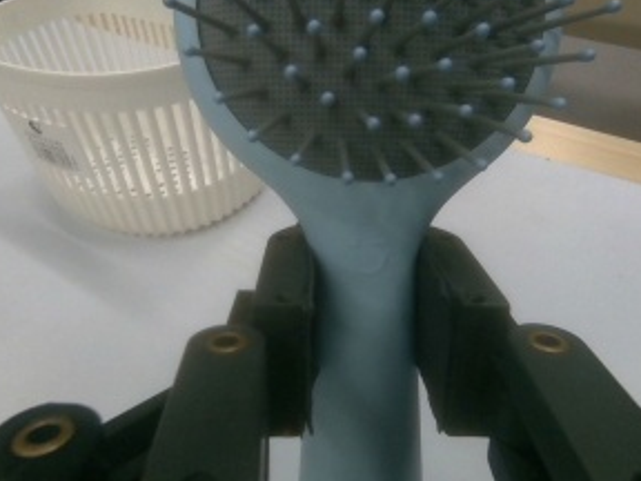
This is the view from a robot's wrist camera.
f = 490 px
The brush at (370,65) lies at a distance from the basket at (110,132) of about 18.5 cm.
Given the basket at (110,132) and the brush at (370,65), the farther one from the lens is the basket.
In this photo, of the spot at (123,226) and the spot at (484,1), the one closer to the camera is the spot at (484,1).
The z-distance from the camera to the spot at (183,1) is 8.0 cm.
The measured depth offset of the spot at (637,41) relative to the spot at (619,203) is 106.5 cm.
